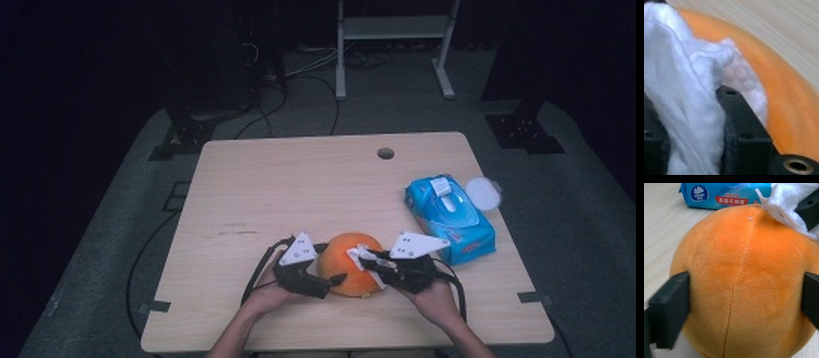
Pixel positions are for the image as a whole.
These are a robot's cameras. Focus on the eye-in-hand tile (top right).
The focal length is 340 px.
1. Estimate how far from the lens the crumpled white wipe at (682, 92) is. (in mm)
82 mm
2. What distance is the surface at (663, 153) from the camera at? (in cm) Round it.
7 cm
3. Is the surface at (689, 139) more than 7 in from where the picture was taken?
no
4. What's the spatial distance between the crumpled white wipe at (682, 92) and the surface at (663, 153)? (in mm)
16 mm
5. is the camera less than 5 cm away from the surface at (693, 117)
no
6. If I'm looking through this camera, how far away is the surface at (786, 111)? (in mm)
118 mm
